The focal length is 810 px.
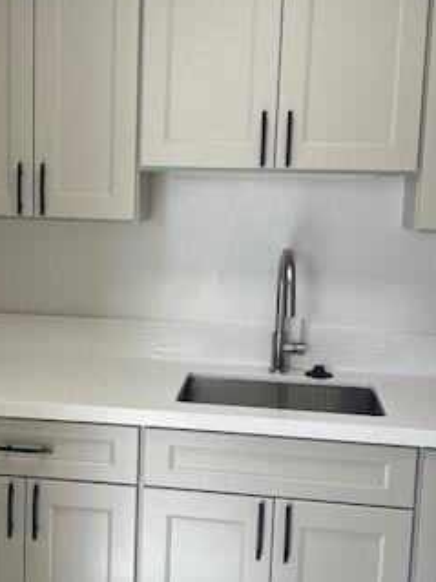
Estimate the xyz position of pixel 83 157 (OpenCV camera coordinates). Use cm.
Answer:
(-39, -39, 234)

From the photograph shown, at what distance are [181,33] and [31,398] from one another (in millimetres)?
1089

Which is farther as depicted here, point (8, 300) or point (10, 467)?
point (8, 300)

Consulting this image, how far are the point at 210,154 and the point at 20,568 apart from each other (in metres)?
1.25

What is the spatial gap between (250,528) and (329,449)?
0.94 feet

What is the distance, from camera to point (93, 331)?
262 cm

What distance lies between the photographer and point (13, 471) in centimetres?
211

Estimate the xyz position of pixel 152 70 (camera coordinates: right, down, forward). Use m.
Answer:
(-0.19, -0.62, 2.29)

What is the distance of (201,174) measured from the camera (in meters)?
2.58

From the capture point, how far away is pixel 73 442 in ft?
6.84

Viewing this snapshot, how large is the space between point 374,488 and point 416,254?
2.73 feet

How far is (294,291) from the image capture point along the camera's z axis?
2.48 m

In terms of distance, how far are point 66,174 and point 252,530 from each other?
44.1 inches

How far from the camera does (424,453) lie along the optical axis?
6.63 feet

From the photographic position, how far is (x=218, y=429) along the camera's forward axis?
2044 millimetres

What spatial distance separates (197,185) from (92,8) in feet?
2.06

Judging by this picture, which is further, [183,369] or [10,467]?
[183,369]

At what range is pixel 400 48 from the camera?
7.37 feet

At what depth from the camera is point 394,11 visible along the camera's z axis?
7.34ft

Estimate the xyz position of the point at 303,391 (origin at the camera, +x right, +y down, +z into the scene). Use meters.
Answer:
(0.26, 0.31, 2.51)
